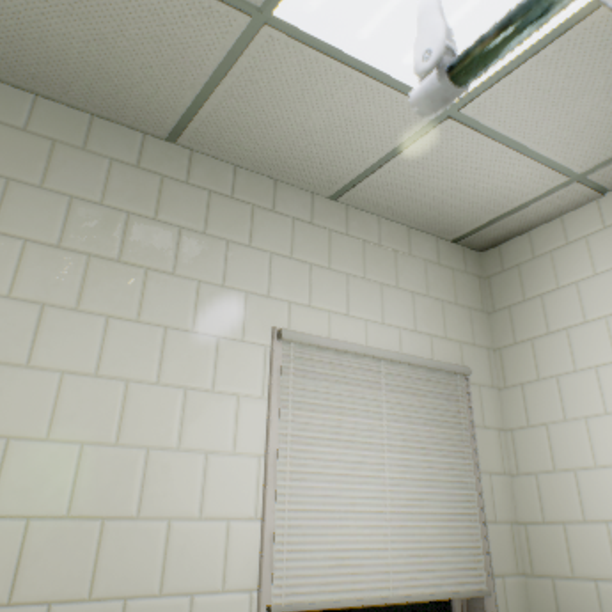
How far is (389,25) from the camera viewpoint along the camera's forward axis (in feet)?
6.76

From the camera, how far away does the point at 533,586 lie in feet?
10.7

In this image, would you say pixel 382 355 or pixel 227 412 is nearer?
pixel 227 412

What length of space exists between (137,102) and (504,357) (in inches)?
104

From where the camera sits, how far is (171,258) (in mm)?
2685

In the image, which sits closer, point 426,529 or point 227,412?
point 227,412

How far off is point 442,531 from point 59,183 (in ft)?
8.17

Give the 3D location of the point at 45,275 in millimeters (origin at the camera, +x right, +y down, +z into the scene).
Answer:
(-1050, -142, 2365)

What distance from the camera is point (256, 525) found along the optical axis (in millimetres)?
2576

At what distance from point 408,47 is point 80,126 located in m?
1.55

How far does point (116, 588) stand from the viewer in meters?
2.24

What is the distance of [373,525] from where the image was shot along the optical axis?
2838 millimetres

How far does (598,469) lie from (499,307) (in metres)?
1.12

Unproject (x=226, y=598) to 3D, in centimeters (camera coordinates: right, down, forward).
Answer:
(-30, 110, 244)

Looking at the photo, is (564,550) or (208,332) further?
(564,550)

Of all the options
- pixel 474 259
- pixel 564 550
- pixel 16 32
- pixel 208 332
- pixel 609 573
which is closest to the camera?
pixel 16 32

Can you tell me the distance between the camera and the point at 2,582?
2.07 meters

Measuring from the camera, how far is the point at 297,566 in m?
2.58

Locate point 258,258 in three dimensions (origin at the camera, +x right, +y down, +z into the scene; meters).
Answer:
(-0.24, -0.27, 2.95)

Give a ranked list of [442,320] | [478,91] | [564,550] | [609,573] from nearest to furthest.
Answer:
[478,91], [609,573], [564,550], [442,320]

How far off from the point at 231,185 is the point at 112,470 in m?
1.46

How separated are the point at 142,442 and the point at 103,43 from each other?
1.61 m

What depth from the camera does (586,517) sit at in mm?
3064
